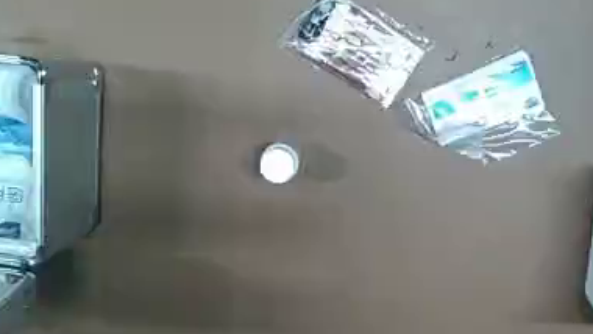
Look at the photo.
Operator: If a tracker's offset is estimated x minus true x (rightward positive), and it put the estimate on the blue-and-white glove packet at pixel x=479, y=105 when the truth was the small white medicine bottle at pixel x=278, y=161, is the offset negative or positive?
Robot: positive
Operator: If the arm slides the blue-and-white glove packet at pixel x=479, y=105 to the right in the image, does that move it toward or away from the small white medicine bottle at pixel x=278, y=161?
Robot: away from
